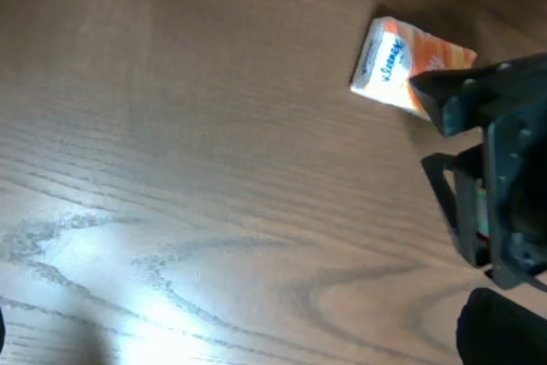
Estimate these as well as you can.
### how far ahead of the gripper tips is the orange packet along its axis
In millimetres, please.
235

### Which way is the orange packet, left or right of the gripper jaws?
right

